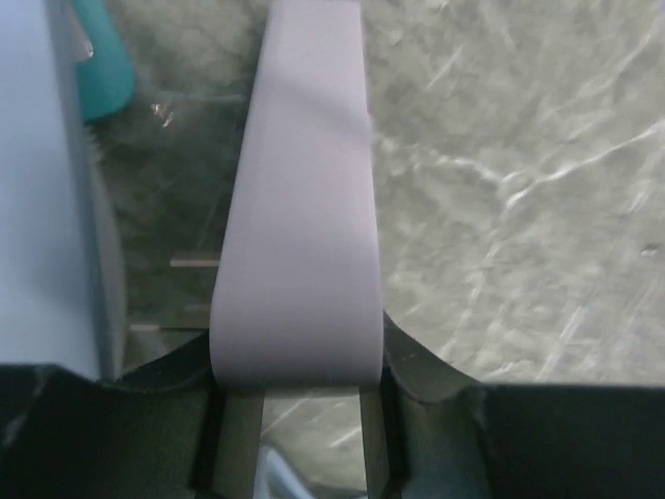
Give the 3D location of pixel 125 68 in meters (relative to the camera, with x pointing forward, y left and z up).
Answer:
(0.114, 0.058, 0.052)

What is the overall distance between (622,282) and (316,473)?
292 mm

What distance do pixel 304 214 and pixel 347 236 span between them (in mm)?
11

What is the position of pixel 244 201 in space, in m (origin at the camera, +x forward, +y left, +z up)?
(0.094, 0.020, 0.012)

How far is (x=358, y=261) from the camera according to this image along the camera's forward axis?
3.50 inches

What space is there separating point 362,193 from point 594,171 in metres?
0.252

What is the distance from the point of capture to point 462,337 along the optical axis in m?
0.264

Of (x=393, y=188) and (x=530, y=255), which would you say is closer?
(x=393, y=188)

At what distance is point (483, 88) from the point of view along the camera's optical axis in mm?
209

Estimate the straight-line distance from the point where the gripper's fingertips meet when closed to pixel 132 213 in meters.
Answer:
0.076

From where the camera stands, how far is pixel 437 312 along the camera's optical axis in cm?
24.6

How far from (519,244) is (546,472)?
25.5 cm

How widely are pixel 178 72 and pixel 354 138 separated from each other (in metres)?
0.082

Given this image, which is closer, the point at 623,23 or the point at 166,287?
the point at 166,287

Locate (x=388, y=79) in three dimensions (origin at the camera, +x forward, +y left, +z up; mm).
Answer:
(183, -26, 78)

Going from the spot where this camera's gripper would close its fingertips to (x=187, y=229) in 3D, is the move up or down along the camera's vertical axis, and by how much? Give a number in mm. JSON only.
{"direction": "up", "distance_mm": 27}

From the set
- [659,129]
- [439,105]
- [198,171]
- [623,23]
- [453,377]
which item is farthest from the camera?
[659,129]

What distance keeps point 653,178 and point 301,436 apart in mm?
320

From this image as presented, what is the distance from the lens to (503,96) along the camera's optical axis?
0.711 feet

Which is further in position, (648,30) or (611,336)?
(611,336)

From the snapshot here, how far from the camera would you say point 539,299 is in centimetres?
29.1

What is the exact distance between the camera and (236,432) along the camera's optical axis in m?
0.091

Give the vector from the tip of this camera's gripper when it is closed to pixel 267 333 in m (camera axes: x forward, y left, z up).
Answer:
(-0.077, 0.005, 0.003)

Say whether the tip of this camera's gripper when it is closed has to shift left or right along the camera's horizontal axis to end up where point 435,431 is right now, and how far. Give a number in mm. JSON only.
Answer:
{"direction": "right", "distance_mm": 18}

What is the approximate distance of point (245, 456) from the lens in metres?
0.101

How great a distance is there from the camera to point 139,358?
171 millimetres

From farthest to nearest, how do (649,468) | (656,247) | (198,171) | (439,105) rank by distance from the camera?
(656,247) → (439,105) → (198,171) → (649,468)
